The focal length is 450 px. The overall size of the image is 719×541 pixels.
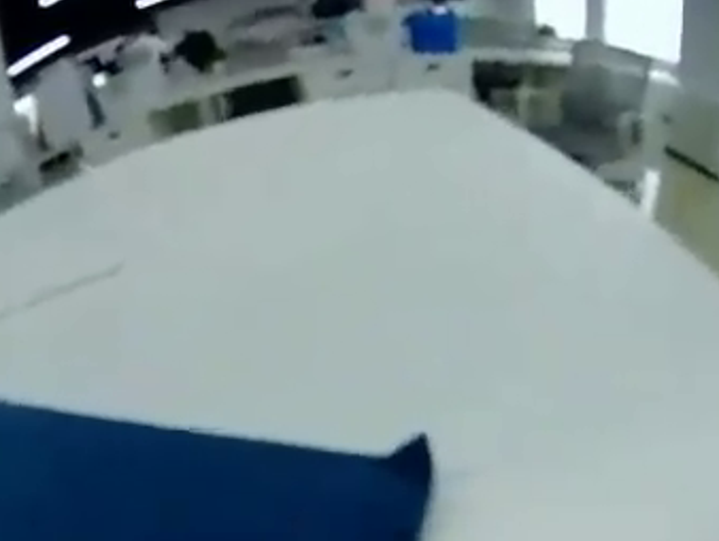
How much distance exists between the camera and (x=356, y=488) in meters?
0.151

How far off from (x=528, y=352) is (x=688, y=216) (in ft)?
9.467

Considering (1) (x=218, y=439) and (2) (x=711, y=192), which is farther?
(2) (x=711, y=192)

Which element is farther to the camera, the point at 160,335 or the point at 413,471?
the point at 160,335

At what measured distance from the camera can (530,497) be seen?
0.142m

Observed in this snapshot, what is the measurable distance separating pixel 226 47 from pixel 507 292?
19.749 ft

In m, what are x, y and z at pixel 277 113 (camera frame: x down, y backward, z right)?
(-0.325, -0.859, -0.162)

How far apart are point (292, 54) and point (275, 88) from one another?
0.843 meters

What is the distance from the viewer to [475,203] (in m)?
0.365

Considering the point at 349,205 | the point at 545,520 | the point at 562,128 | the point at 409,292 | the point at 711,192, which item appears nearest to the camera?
the point at 545,520

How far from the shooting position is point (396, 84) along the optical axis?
2130 mm

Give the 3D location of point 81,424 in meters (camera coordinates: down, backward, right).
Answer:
(0.073, -0.202, -0.156)

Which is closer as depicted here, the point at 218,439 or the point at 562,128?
the point at 218,439

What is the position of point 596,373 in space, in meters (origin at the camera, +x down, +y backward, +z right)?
(0.044, -0.190, 0.115)

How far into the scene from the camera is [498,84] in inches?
109.50

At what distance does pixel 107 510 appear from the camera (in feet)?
0.503

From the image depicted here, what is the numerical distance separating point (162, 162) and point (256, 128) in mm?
171

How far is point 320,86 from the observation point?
6.931ft

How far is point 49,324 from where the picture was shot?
1.021 ft

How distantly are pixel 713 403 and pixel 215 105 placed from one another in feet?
11.284

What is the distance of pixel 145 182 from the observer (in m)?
0.612

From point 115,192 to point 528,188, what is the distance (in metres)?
0.571

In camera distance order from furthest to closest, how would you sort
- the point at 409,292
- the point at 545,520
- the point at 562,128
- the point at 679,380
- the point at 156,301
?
the point at 562,128
the point at 156,301
the point at 409,292
the point at 679,380
the point at 545,520
